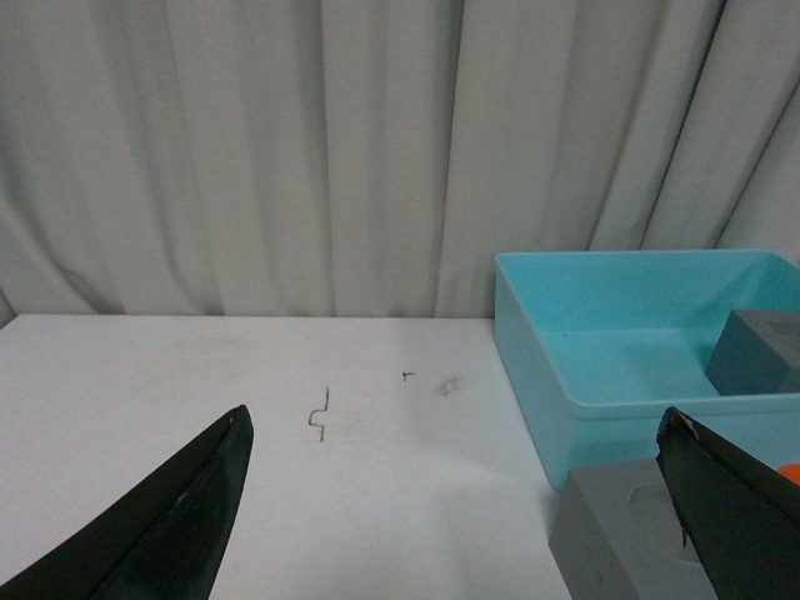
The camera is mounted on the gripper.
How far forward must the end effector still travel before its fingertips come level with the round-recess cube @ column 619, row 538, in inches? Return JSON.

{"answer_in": 3.7}

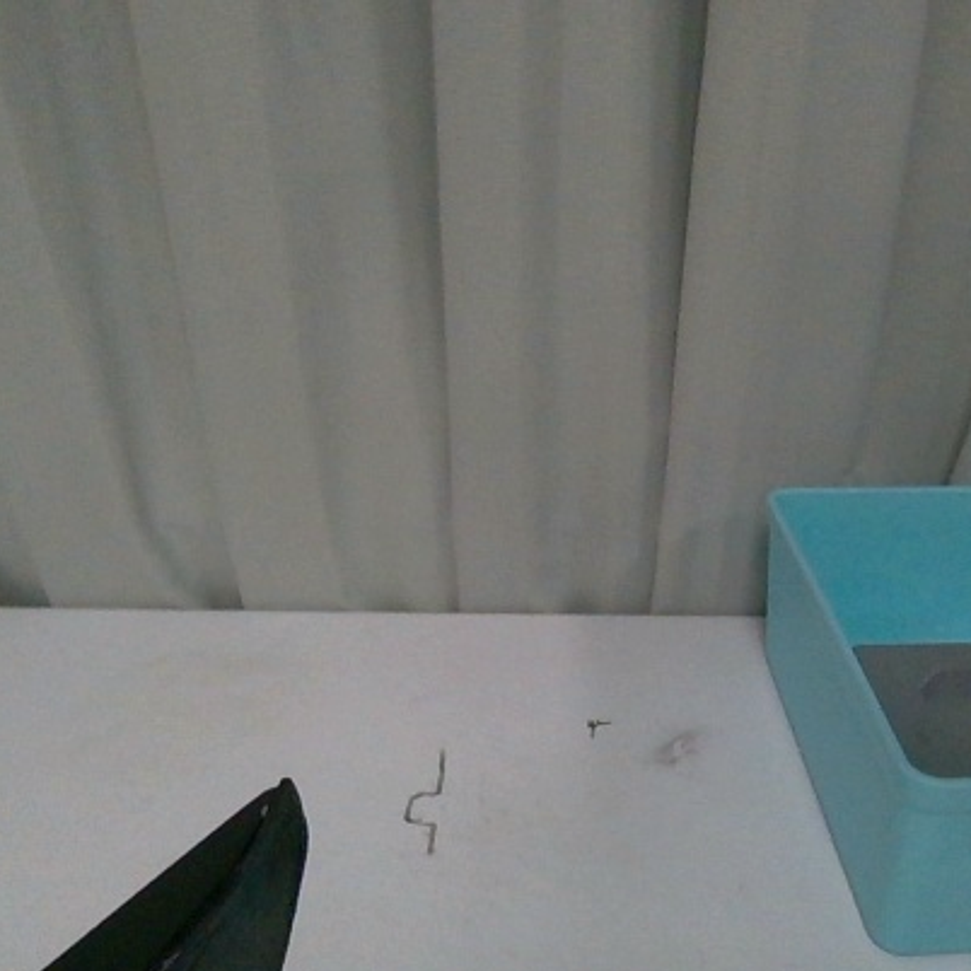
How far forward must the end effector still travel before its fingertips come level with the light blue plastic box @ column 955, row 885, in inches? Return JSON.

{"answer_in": 7.2}

